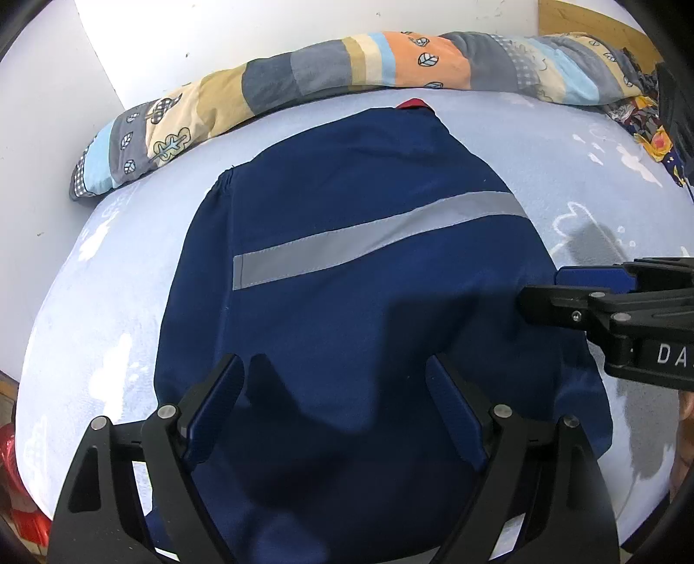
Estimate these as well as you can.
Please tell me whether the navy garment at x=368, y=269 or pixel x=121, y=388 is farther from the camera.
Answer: pixel x=121, y=388
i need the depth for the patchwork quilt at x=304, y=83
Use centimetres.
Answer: 41.9 centimetres
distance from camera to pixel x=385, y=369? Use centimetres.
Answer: 11.4 centimetres
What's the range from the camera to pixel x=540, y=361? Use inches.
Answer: 4.1 inches
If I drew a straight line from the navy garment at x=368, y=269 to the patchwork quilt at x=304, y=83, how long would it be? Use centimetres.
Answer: 48.7 centimetres
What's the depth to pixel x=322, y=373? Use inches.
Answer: 4.6 inches
